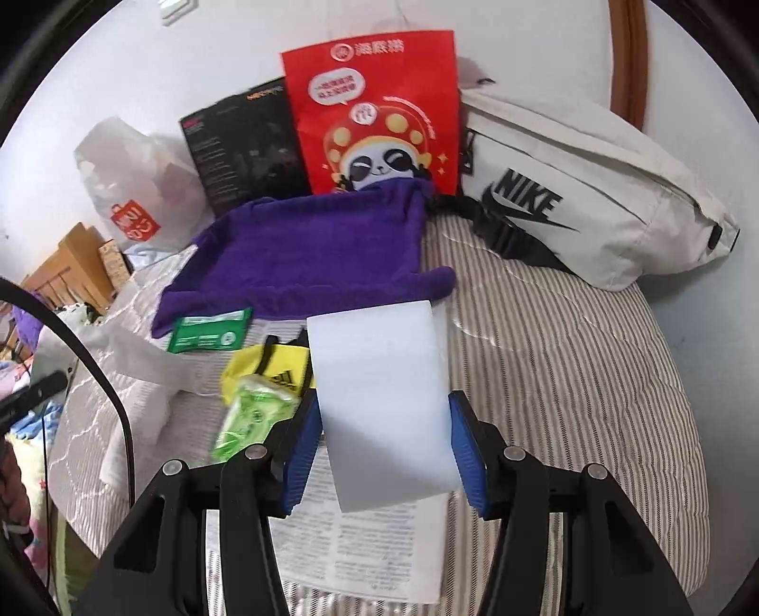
<question>Tell me the distance from the camera to the purple fleece cloth at [299, 257]. Use cm. A rough figure will do. Answer in JSON.</question>
<answer>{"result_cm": 37}</answer>
<question>need width of the white foam block
Use cm. A rough figure will do. Answer in JSON.</question>
<answer>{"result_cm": 5}</answer>
<question>How far apart are the newspaper at [380, 555] and the red panda-print paper bag at [375, 101] in real space, point to point, in cm? A rough figure will do. Answer in JSON.</question>
<answer>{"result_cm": 48}</answer>
